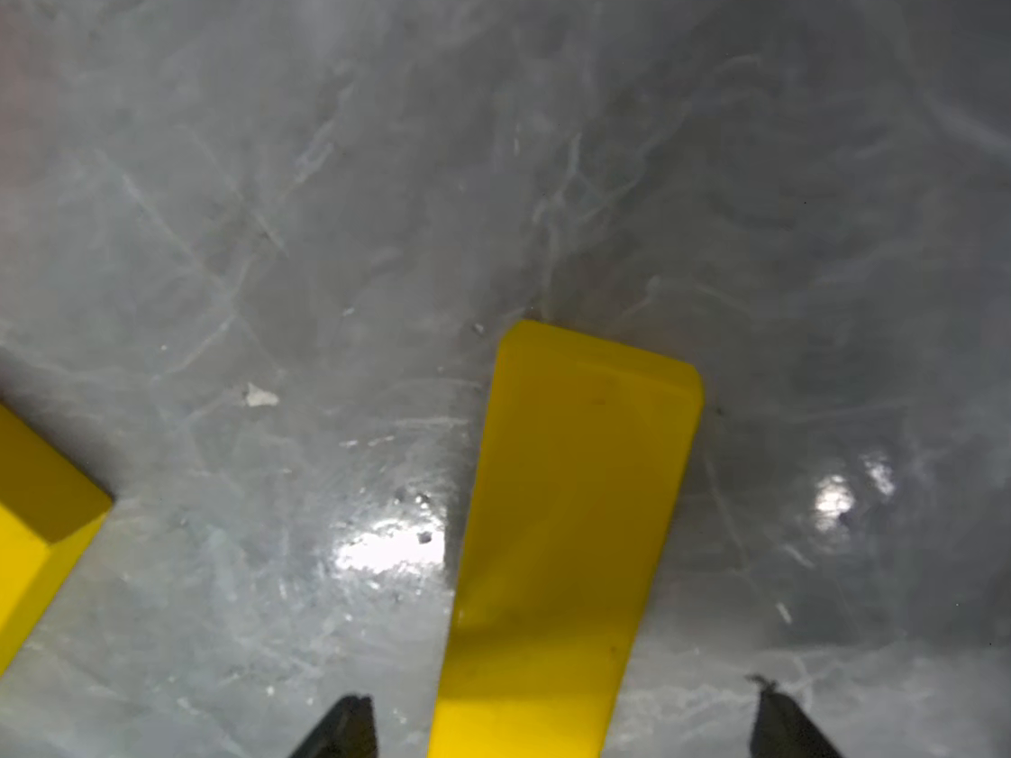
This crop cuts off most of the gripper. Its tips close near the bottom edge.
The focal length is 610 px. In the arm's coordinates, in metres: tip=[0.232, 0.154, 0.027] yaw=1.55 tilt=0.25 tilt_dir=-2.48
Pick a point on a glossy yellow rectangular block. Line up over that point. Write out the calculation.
Glossy yellow rectangular block: at (561, 570)
Going straight down, the gripper lands at: (545, 711)
Error right in the picture ≈ 0.002 m
Error up in the picture ≈ 0.025 m
Picture right, in the arm's axes = (cos(yaw), sin(yaw)) = (cos(1.55), sin(1.55)) = (0.021, 1.000)
Picture up, in the arm's axes = (-sin(yaw), cos(yaw)) = (-1.000, 0.021)
Move = error right * picture right + error up * picture up = 0.002 * (0.021, 1.000) + 0.025 * (-1.000, 0.021) = (-0.025, 0.003) m
Target = tip + move = (0.232, 0.154) + (-0.025, 0.003) = (0.207, 0.157) m
Distance to move = sqrt((-0.025)^2 + 0.003^2) = 0.025 m
Lined up before the move (within 0.02 m)? 0.025 >= 0.02, so no
